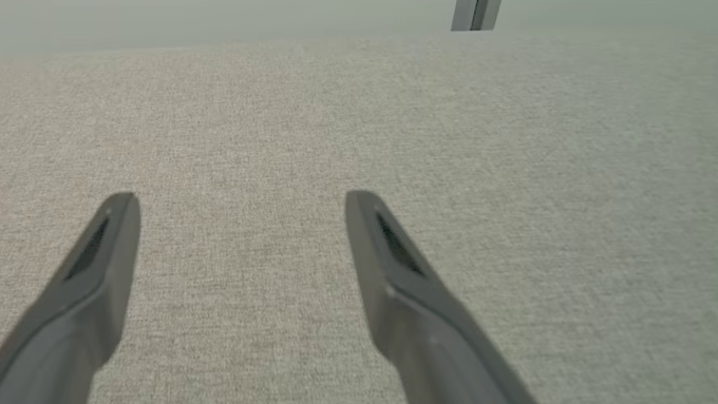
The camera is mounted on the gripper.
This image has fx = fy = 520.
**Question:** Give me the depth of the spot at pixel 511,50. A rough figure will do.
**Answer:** About 0.40 m.

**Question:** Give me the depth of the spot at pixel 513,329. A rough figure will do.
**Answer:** About 0.20 m.

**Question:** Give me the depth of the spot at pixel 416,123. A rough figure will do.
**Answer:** About 0.30 m.

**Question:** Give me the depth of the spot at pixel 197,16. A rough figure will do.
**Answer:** About 0.65 m.

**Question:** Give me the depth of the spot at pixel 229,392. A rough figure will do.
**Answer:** About 0.17 m.

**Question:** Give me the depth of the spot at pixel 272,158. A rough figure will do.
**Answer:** About 0.27 m.

